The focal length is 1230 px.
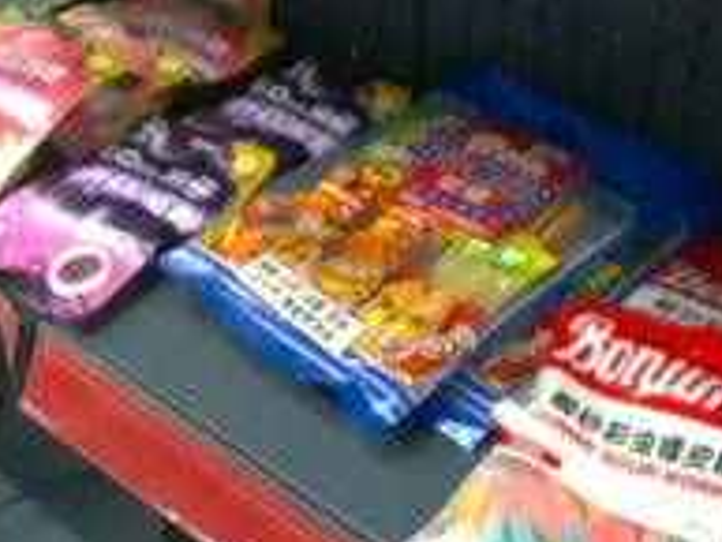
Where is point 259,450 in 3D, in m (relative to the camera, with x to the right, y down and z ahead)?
(-0.043, 0.082, 0.549)

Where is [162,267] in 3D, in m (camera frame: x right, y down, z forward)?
(-0.096, 0.000, 0.619)

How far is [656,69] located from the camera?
0.662 meters

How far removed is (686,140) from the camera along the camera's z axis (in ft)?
2.198

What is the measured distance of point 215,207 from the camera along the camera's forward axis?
0.679 m

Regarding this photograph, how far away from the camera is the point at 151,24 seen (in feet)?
2.728

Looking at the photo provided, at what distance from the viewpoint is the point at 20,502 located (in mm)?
1061

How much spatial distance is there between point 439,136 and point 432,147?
0.012 m

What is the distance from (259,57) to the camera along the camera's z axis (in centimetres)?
81.6

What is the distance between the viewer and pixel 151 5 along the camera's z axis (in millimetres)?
861

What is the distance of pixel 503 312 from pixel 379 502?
0.111 metres

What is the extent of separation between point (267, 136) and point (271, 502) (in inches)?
10.30

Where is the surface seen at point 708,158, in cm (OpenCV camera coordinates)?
(18.7, -5.7, 66.3)

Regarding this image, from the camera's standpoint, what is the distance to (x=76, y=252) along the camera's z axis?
641 millimetres

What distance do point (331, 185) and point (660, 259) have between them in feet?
0.566

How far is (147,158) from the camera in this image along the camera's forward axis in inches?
28.22
